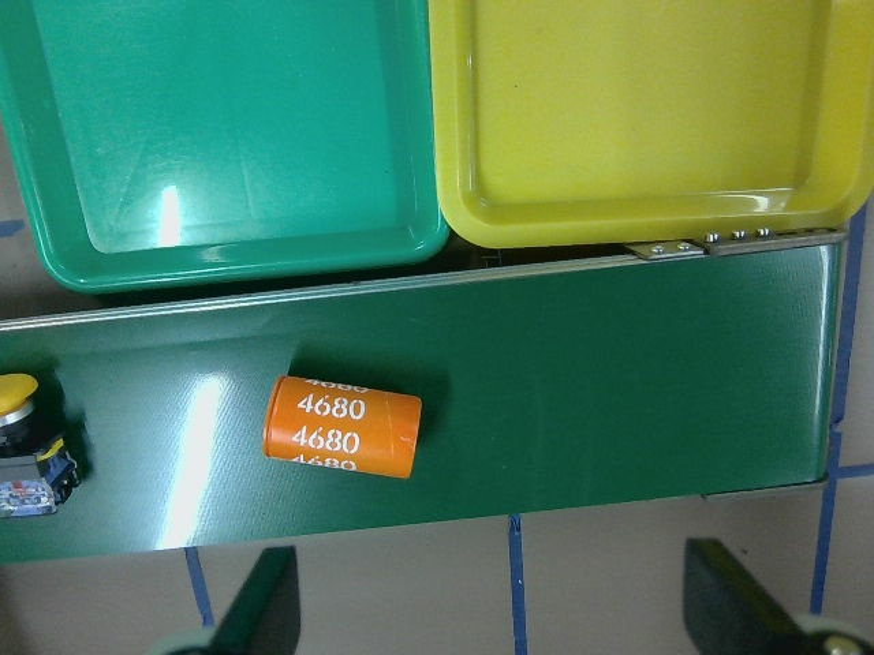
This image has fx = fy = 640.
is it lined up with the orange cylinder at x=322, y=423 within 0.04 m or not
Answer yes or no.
no
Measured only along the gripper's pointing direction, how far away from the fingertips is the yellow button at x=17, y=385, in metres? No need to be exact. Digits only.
0.19
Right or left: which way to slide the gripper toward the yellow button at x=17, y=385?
left
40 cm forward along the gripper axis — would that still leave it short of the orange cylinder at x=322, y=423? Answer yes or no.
no
